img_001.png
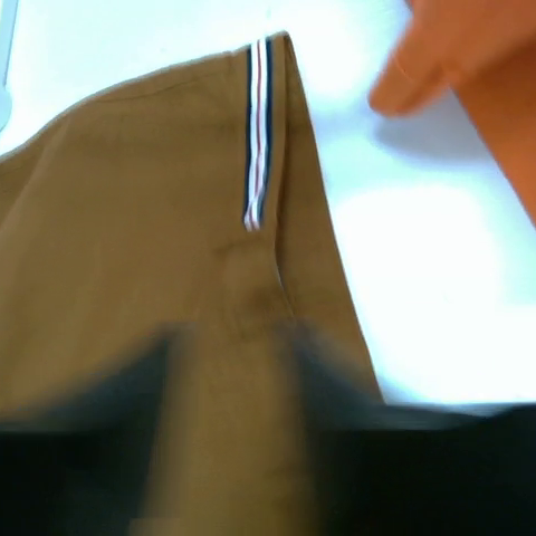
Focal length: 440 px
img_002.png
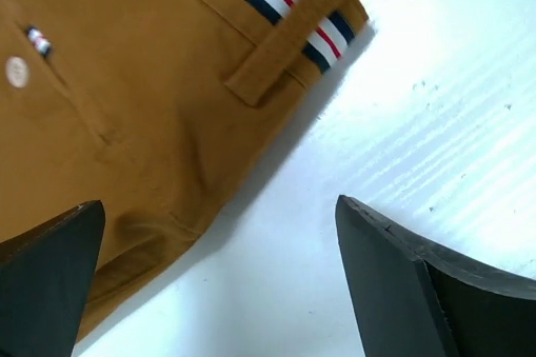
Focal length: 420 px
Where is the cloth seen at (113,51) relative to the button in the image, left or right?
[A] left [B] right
B
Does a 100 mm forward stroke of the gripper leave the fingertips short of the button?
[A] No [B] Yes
A
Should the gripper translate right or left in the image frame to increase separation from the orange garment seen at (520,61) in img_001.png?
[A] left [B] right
A
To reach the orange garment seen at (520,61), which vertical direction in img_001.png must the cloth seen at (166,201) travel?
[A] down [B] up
B
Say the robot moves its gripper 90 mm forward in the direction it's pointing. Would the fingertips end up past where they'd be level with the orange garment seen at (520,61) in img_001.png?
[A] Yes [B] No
B
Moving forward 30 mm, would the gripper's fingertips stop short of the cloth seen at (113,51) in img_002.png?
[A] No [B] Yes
B
